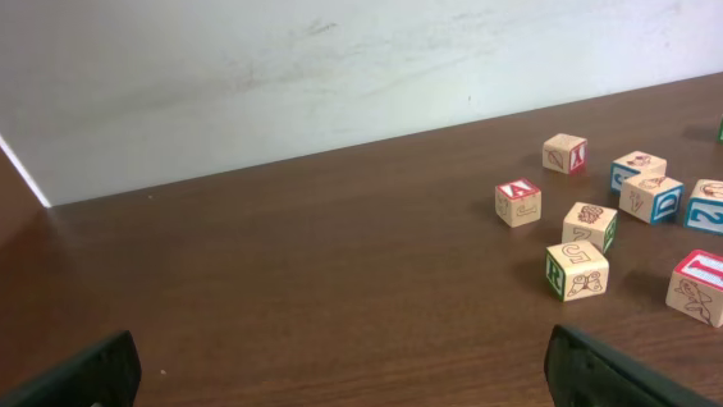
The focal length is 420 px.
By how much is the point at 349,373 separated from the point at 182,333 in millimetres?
164

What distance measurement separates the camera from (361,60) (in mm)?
576

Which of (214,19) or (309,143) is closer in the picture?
(214,19)

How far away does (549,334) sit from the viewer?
286 mm

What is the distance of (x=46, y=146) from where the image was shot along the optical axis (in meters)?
0.629

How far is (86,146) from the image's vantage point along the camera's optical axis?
63.0 centimetres

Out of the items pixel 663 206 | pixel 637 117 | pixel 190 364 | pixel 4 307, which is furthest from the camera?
pixel 637 117

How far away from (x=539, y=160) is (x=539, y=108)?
0.536 ft

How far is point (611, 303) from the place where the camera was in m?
0.298

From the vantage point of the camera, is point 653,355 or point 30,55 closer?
point 653,355

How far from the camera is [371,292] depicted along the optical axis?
1.169ft

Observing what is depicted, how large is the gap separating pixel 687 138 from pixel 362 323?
1.366 feet

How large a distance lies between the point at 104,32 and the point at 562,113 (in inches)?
25.17

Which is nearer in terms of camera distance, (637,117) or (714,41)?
(637,117)

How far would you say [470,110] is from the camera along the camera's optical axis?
0.617m

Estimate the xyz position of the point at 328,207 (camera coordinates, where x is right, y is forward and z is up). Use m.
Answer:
(-0.040, 0.493, -0.005)

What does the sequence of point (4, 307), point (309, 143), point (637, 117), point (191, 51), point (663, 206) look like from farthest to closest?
point (309, 143), point (191, 51), point (637, 117), point (4, 307), point (663, 206)

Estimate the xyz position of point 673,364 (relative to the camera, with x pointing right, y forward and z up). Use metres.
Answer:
(0.186, 0.252, -0.096)

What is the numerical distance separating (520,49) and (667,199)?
307 mm

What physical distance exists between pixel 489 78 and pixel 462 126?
0.074 m

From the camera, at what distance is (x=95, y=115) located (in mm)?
606

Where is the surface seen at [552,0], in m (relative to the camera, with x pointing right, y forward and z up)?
(0.245, 0.541, 0.262)

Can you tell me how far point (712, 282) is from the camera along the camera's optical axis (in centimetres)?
26.2
